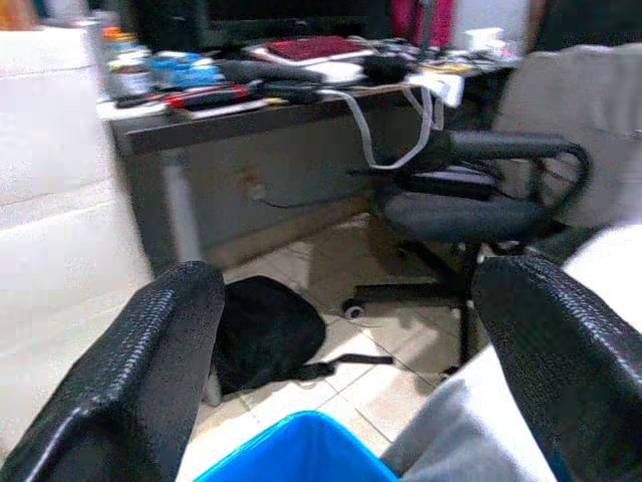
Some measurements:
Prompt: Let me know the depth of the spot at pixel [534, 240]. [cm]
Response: ~87.4 cm.

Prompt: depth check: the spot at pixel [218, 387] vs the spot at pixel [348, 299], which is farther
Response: The spot at pixel [348, 299].

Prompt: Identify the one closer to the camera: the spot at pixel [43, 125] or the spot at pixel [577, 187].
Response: The spot at pixel [43, 125].

